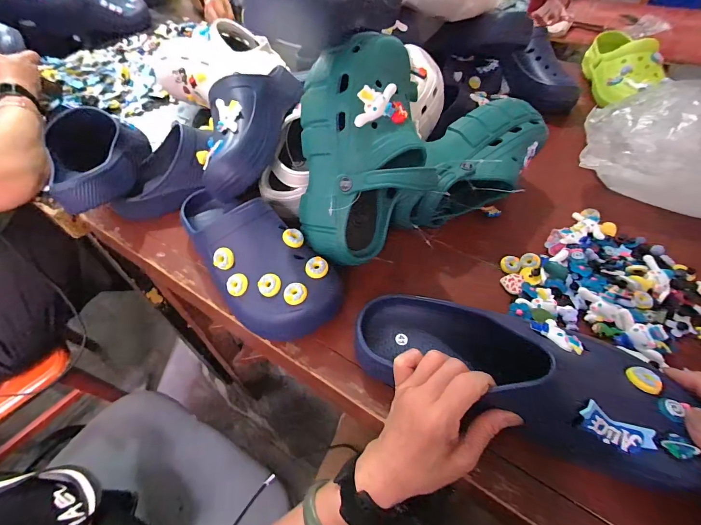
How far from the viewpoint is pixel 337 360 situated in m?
0.365

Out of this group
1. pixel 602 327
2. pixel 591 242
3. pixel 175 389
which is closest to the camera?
pixel 602 327

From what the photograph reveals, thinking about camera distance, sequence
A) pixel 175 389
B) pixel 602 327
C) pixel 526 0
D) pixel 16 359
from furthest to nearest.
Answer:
pixel 526 0 → pixel 175 389 → pixel 16 359 → pixel 602 327

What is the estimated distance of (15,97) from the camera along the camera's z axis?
57.7 centimetres

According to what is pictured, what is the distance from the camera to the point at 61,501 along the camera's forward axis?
47.8 centimetres

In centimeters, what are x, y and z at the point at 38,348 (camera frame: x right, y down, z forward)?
(-69.7, 19.3, 74.8)

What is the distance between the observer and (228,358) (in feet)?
2.950

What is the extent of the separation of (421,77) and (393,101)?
6.63 inches

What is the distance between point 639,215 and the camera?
1.451 ft

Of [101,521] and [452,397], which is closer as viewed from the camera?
[452,397]

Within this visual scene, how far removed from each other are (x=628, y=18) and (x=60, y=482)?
9.087 feet

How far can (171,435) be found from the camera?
67.3cm

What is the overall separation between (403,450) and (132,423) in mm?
659

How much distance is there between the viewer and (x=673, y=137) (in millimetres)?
452

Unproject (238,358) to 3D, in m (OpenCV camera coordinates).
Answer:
(-0.304, 0.262, 0.913)

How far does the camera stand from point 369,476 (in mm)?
290

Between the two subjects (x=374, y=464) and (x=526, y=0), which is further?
(x=526, y=0)

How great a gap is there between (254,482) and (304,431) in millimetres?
489

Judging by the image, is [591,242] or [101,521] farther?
[101,521]

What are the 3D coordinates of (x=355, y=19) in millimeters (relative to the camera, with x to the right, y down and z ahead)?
(6, -303, 418)

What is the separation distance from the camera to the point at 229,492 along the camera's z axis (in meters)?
0.600

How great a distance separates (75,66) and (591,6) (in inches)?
97.49

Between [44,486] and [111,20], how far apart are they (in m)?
1.120
